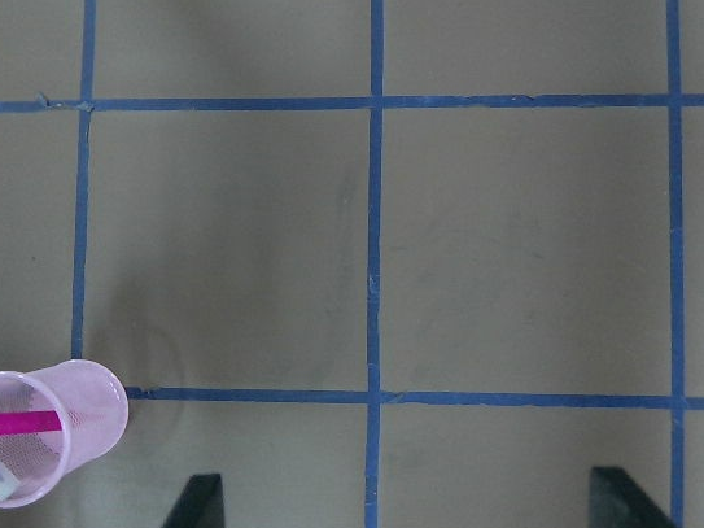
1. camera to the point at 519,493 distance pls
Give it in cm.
47.2 cm
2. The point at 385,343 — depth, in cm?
48.3 cm
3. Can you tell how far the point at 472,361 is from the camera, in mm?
478 mm
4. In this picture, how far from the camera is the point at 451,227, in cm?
48.3 cm
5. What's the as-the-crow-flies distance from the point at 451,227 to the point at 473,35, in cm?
15.7 cm
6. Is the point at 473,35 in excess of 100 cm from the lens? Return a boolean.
False
